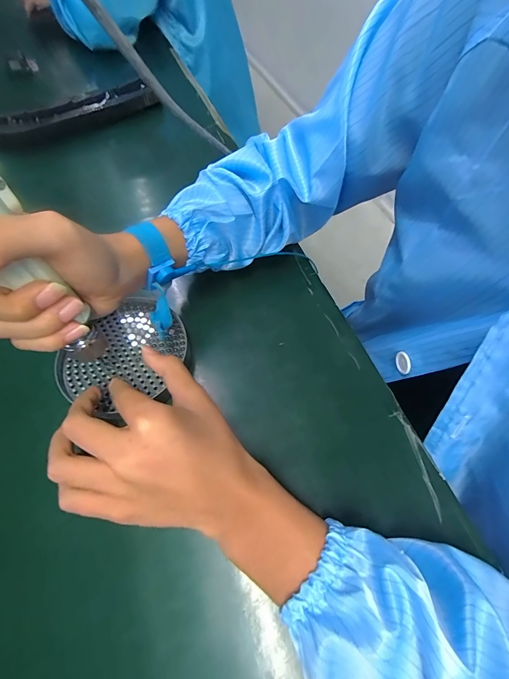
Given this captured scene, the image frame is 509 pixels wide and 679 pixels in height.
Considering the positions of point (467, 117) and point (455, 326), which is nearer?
point (467, 117)

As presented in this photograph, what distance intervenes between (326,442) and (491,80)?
0.824ft

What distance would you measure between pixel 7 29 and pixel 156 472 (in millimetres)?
1145

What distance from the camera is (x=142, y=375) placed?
0.905 ft

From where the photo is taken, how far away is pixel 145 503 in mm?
194

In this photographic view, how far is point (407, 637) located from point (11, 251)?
0.268 metres

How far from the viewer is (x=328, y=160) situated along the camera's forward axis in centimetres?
27.2

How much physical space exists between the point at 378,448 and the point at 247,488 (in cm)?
11.9

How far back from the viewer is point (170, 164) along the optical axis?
0.594m

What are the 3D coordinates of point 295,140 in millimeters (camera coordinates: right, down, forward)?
(42, -208, 325)

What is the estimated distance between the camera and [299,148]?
0.317 meters

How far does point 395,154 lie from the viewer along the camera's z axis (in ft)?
0.851

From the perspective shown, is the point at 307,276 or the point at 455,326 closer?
the point at 455,326

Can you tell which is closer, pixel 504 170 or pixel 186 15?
pixel 504 170

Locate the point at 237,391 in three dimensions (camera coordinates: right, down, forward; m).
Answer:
(-0.015, 0.047, 0.281)

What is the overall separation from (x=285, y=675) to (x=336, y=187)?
1.196 feet

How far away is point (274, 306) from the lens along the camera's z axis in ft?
1.067

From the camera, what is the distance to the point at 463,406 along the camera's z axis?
227 mm

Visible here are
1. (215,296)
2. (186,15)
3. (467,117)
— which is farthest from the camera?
(186,15)

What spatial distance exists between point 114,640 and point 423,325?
466 millimetres

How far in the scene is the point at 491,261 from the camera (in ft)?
0.633

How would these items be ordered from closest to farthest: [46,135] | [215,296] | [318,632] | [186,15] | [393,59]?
1. [318,632]
2. [393,59]
3. [215,296]
4. [46,135]
5. [186,15]

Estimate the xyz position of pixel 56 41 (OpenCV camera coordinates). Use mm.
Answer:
(-491, -738, 772)
